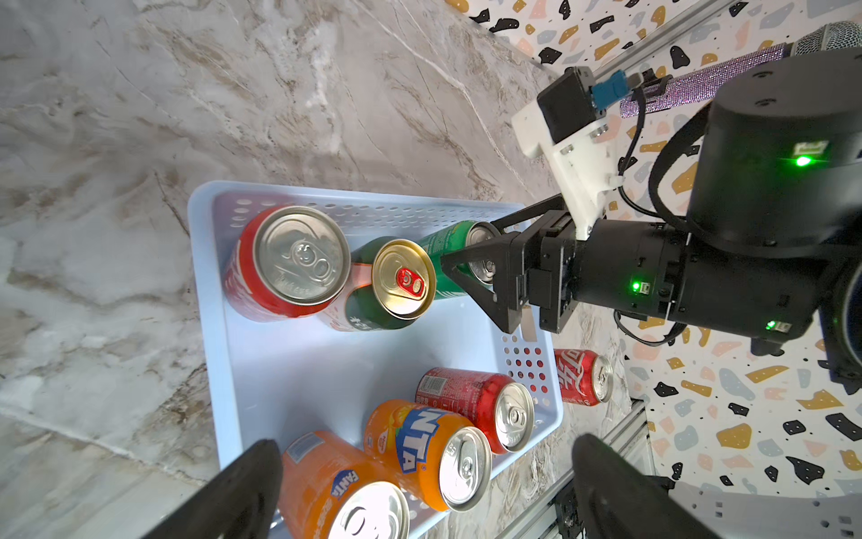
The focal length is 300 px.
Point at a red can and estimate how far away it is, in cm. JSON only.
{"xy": [495, 401], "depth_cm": 25.5}
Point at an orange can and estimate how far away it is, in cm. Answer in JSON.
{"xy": [429, 444], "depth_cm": 22.1}
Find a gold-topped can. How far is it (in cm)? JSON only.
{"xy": [390, 287], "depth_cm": 20.5}
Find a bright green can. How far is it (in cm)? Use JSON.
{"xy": [465, 232], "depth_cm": 26.0}
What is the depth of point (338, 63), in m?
0.332
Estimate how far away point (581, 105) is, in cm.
16.6
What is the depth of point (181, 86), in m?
0.243
